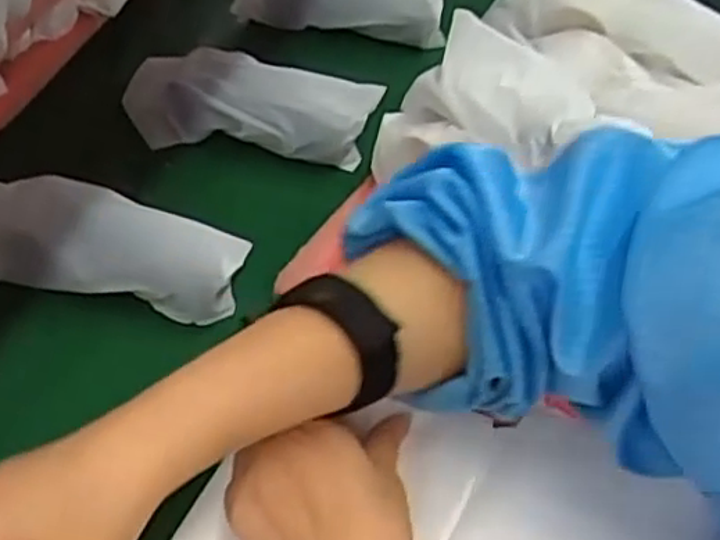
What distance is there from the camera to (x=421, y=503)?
43.6 cm

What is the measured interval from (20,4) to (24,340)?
0.264 meters

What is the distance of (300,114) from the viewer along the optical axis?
641 mm

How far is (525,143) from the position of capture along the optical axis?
560 millimetres

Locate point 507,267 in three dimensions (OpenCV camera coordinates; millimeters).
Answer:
(59, -1, 358)

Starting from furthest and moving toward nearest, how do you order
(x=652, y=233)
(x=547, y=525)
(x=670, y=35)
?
1. (x=670, y=35)
2. (x=547, y=525)
3. (x=652, y=233)

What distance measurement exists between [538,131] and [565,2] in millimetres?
130

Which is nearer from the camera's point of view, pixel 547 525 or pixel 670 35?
pixel 547 525

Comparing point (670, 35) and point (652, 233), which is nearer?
point (652, 233)

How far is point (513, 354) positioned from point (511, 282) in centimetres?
3.5

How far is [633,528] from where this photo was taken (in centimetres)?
41.3

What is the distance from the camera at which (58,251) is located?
0.512 m

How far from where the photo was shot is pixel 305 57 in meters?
0.821

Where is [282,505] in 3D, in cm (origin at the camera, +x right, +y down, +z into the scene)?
(-3.6, 10.9, 38.0)

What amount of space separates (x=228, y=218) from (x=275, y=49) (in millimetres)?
248

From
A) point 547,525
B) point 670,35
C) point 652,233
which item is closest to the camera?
point 652,233

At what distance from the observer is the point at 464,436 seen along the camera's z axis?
459 mm

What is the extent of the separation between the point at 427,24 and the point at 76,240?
1.331ft

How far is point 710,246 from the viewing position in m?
0.328

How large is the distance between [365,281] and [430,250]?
32mm

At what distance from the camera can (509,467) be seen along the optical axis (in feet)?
1.457

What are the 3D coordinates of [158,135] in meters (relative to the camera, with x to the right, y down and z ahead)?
(-0.164, -0.109, 0.663)
